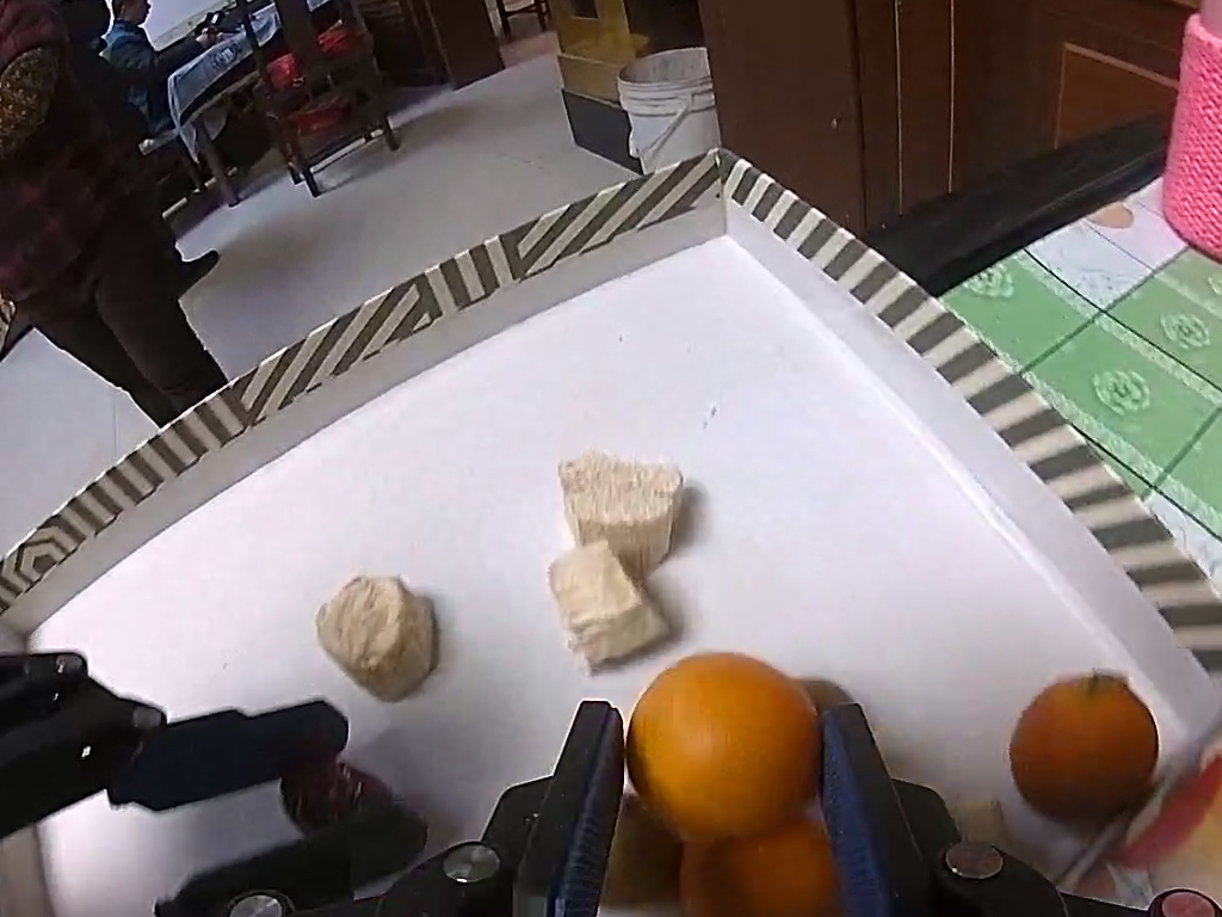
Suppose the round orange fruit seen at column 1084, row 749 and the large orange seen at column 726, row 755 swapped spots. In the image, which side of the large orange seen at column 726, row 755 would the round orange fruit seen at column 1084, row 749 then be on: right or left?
left
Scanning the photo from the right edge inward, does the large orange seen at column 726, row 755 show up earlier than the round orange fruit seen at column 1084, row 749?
no
